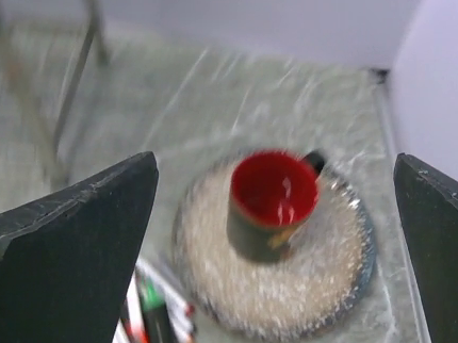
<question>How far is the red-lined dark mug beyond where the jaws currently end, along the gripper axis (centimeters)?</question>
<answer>About 19.6 cm.</answer>
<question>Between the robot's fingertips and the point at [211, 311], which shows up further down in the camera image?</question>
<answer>The point at [211, 311].</answer>
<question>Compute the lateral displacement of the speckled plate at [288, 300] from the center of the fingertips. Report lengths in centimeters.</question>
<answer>Right: 0.5 cm.</answer>
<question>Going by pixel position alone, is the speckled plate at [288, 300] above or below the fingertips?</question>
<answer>Below.</answer>
